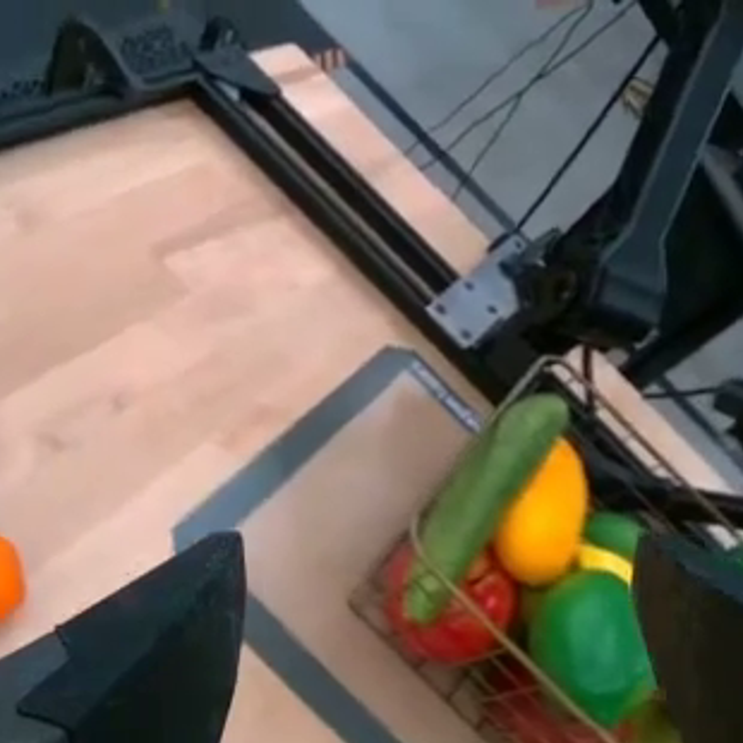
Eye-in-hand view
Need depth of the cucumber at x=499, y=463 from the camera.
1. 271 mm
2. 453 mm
2. 453 mm
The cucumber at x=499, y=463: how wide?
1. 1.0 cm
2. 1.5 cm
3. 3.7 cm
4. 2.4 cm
3. 3.7 cm
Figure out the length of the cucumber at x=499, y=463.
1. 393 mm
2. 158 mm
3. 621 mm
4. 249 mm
2. 158 mm
